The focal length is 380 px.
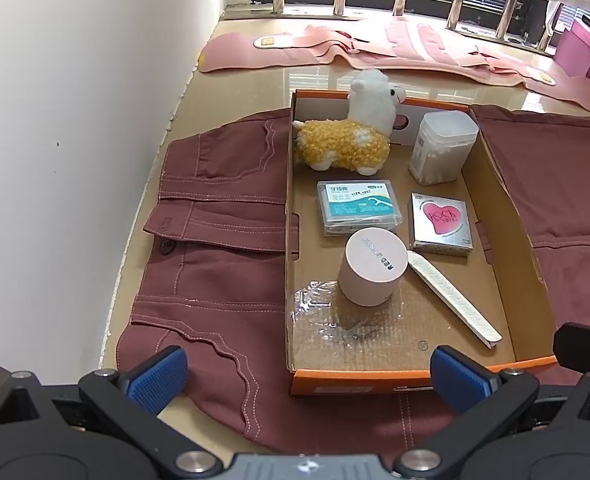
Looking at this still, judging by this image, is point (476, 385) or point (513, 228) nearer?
point (476, 385)

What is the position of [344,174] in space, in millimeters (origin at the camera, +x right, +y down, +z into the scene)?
(57, -76, 441)

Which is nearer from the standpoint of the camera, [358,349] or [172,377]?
[172,377]

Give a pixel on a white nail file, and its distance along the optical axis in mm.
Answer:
(453,296), 339 mm

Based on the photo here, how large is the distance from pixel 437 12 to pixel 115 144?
82.1cm

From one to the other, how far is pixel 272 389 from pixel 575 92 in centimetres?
83.9

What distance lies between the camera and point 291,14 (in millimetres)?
735

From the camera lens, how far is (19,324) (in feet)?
0.677

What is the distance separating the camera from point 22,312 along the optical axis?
21.0 cm

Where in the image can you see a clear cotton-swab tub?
[441,145]

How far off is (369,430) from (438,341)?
0.105 m

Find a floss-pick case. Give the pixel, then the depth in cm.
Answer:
[358,207], 38.2 cm

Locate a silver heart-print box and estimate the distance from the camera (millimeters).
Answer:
[441,225], 384 millimeters

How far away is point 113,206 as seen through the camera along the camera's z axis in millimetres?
360

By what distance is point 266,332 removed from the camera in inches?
12.93

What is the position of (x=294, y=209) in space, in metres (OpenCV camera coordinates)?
(0.000, -0.033, 0.411)

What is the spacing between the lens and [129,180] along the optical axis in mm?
394

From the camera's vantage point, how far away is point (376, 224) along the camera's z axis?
38.1 cm

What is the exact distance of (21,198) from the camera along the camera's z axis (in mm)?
211

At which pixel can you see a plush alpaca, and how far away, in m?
[348,129], 0.399 m

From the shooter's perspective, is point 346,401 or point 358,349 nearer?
point 346,401

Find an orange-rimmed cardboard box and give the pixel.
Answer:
(508, 361)

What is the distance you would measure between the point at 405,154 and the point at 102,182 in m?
0.355
